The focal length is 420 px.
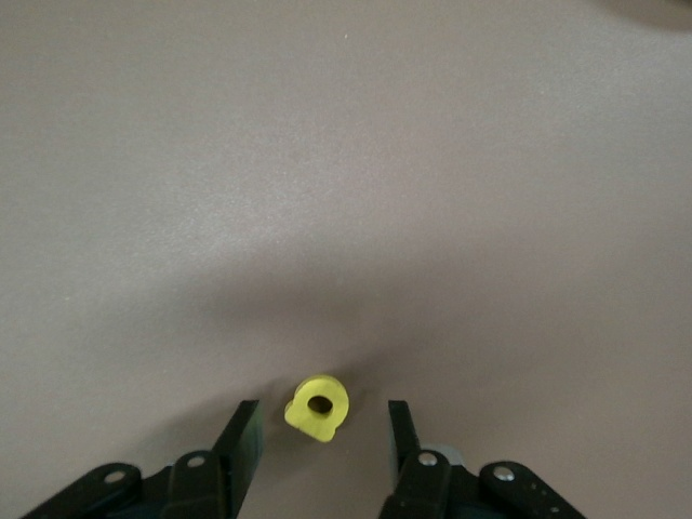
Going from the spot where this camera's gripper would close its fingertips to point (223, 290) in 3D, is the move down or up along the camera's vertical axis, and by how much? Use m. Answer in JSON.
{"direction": "up", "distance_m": 0.051}

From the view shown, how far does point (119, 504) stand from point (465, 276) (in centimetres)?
15.8

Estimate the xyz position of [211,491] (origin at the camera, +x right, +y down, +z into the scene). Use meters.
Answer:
(-0.032, 0.053, 0.097)

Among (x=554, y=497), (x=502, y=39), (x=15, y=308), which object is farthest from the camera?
(x=502, y=39)

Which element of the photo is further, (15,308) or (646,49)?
(646,49)

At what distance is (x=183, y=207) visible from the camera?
7.10 inches

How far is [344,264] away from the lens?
191mm

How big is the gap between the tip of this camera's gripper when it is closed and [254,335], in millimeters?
49

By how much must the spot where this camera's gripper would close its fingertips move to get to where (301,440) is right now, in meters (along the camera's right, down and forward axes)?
(-0.012, 0.018, 0.027)

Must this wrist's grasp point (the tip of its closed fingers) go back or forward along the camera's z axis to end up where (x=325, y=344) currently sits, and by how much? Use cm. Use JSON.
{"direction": "forward", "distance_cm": 2.7}

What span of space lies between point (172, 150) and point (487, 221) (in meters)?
0.146

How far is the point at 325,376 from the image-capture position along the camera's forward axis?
7.47 inches

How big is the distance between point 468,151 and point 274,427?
0.514 feet

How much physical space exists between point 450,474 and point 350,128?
144 millimetres

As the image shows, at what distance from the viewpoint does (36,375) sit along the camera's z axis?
0.571 feet

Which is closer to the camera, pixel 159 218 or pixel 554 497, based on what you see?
pixel 554 497

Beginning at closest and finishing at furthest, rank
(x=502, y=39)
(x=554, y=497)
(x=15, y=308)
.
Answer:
(x=554, y=497)
(x=15, y=308)
(x=502, y=39)

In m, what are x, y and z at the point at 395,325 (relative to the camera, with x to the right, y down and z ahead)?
(0.021, 0.029, 0.196)

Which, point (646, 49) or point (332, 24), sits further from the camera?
point (646, 49)

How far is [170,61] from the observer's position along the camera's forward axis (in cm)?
17.8

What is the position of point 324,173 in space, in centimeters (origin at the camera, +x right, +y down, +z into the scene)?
(-1.1, -4.1, 18.9)

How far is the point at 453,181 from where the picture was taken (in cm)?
19.8

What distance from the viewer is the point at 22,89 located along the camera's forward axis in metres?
0.170

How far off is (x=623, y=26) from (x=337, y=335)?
209 millimetres

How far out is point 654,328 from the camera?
21.6 cm

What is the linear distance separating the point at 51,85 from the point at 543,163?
0.727 feet

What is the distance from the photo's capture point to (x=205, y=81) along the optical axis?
18.0cm
